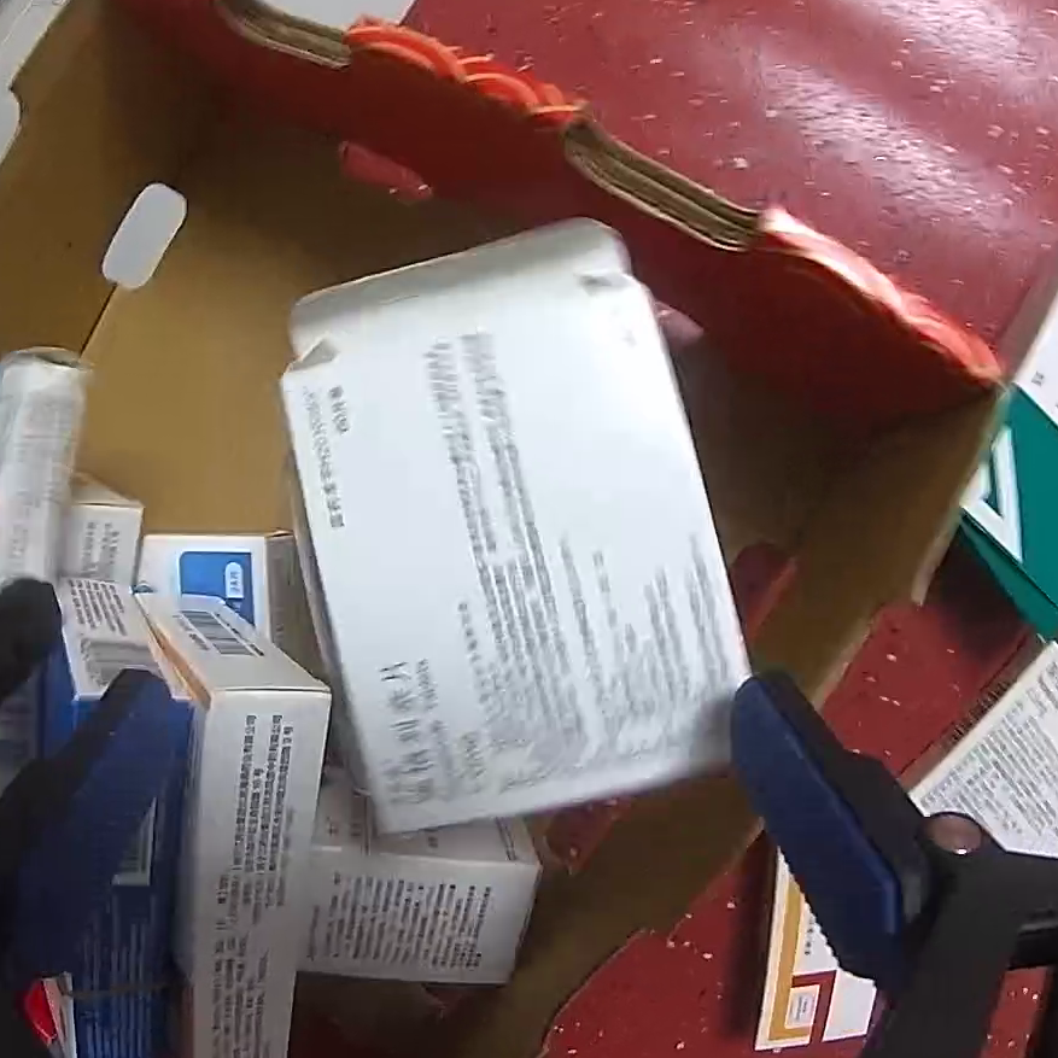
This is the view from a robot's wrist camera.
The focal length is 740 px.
Q1. Does the cardboard carton at <842, 413> appear to the left or to the right of the white box at <527, 625> in the frame?
A1. Right.

Q2. Suppose the fingers open to 0.03 m. Is the white box at <527, 625> too wide to slip between them?
A2. Yes.

Q3. Up or down in the image: which way must the white box at <527, 625> move to reach the cardboard carton at <842, 413>?
A3. Up.

